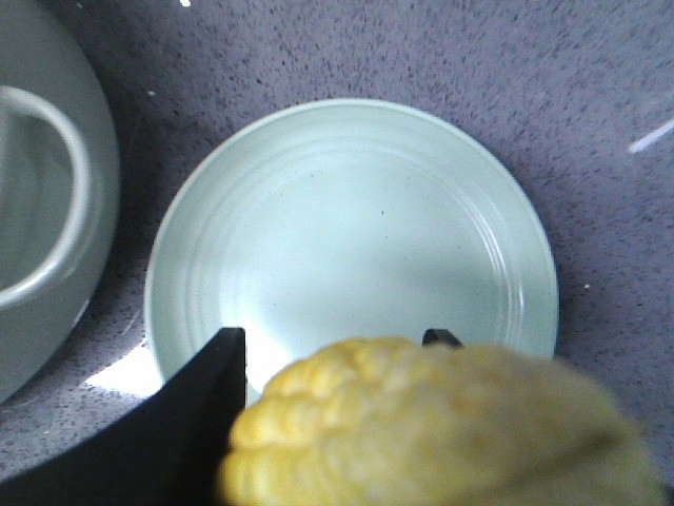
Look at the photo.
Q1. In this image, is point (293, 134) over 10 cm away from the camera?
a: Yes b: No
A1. a

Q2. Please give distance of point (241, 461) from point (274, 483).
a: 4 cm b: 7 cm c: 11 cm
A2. a

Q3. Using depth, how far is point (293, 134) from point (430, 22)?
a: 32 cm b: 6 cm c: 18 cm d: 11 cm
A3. d

